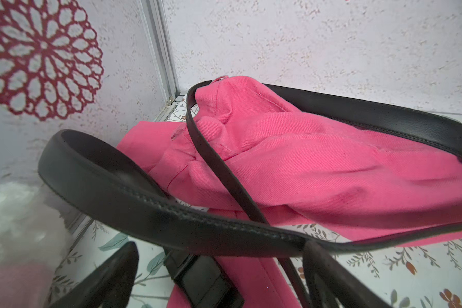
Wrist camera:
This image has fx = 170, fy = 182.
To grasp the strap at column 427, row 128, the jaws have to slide right.
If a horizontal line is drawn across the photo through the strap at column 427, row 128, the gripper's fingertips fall below it.
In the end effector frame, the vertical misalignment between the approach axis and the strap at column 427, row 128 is 0.023 metres up.
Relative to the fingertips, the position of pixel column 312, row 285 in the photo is lower.
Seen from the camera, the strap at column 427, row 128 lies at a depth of 0.193 metres.
